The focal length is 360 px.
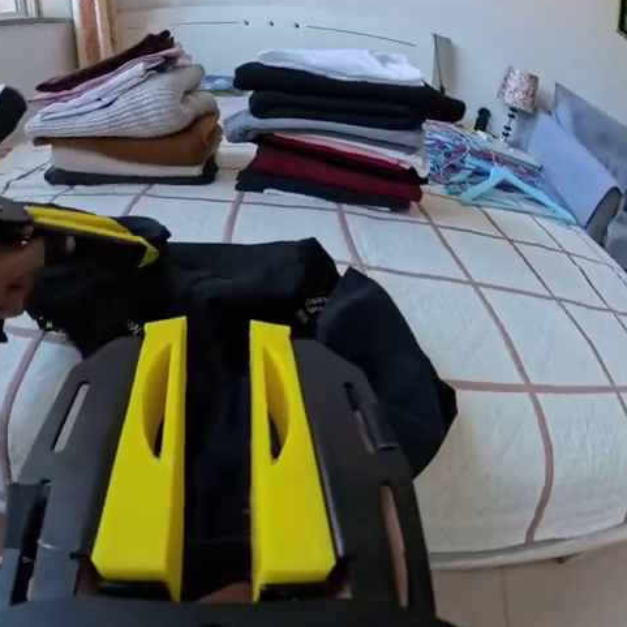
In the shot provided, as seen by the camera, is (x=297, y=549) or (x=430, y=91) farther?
(x=430, y=91)

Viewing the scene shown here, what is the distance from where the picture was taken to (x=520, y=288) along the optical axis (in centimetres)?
54.9

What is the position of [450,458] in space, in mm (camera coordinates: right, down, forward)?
(128, 123, 306)

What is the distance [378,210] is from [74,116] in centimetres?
57.6

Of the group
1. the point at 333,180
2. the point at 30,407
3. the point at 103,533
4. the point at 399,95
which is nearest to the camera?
the point at 103,533

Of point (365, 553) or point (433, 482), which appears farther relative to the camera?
point (433, 482)

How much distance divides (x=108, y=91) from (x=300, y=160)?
359 mm

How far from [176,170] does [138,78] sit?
0.182 metres

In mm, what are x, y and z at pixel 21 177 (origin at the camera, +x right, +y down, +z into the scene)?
(-642, -347, 637)

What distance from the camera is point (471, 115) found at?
213.3cm

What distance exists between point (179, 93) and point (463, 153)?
758 mm

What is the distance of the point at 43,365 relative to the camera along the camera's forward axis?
0.275 meters

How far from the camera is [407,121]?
1.759ft

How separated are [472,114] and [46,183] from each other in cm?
240.9

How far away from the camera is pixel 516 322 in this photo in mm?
470

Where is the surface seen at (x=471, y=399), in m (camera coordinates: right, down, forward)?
(0.162, 0.080, 0.352)

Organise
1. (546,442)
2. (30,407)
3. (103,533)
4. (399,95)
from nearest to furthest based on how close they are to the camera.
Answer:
(103,533), (30,407), (546,442), (399,95)

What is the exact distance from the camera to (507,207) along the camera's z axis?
863 mm

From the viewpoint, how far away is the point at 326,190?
64.7 centimetres

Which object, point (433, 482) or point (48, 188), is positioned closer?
point (433, 482)

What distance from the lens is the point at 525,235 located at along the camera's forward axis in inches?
29.29

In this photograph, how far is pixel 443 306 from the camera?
460mm

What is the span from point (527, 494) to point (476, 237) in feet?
1.567
